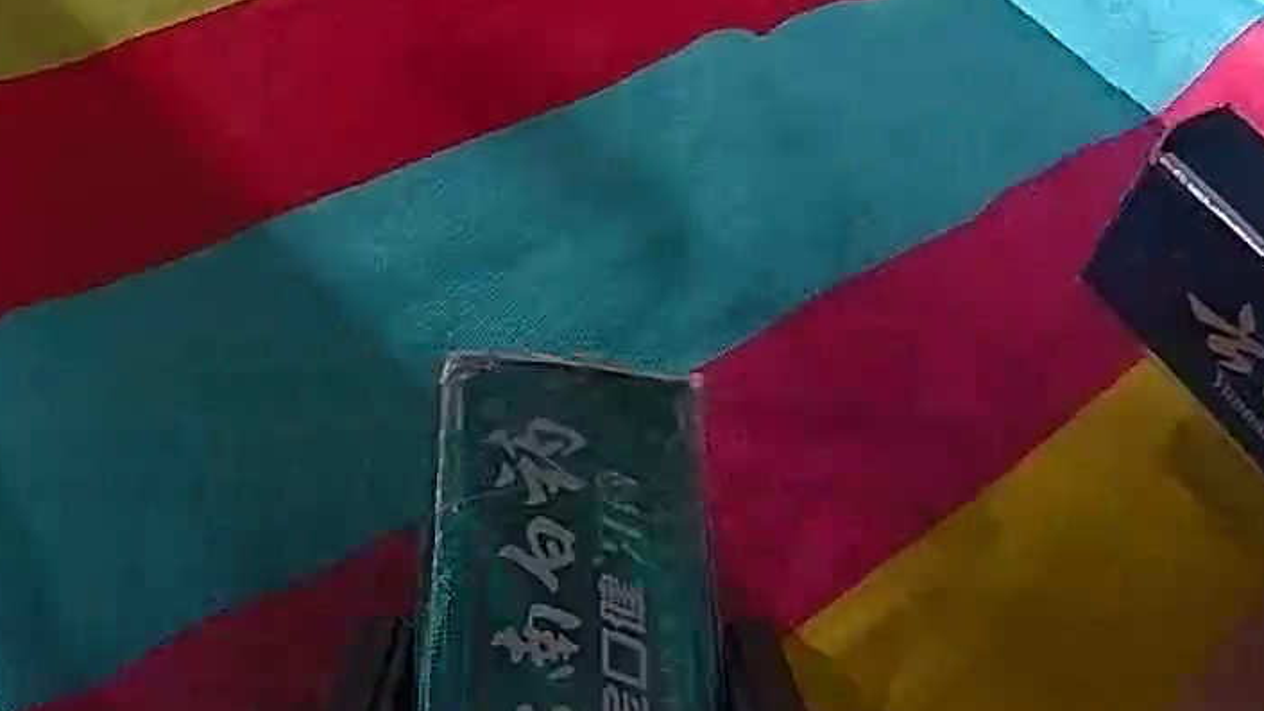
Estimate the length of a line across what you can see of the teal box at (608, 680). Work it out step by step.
True span ≈ 2.9 cm
Edges: (418, 679), (724, 682)
Span in pixels = √((724 − 418)² + (682 − 679)²) = 306 px
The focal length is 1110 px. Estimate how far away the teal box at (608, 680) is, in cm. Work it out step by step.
Depth = focal length × true span ÷ span in pixels = 1110 × 2.9 ÷ 306 = 10.5 cm
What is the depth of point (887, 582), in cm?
14.9
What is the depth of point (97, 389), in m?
0.158
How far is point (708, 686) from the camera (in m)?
0.103
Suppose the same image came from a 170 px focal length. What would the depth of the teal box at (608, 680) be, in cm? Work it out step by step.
Depth = focal length × true span ÷ span in pixels = 170 × 2.9 ÷ 306 = 1.6 cm
